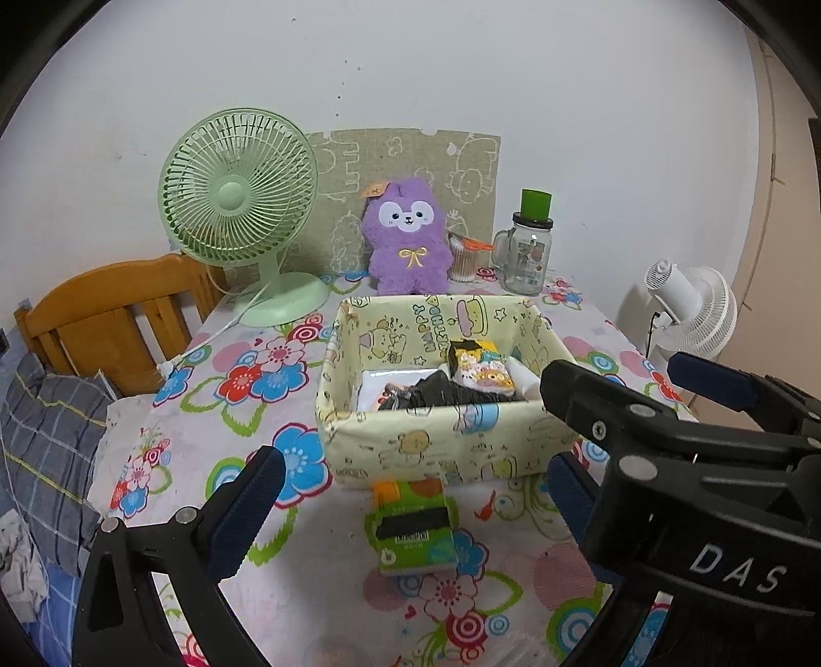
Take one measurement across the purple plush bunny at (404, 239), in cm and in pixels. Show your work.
True size: about 12.3 cm
Edges: (371, 246), (445, 232)
Size in the image = sqrt((445 - 371)^2 + (246 - 232)^2) = 75 px
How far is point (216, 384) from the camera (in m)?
0.340
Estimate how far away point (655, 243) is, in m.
0.640
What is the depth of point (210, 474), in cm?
24.2
